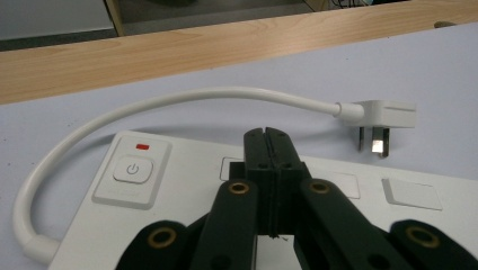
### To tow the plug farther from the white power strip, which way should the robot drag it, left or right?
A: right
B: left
A

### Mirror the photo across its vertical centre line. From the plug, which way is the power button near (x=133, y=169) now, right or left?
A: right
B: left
A

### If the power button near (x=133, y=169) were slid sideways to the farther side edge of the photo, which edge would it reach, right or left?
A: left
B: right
B

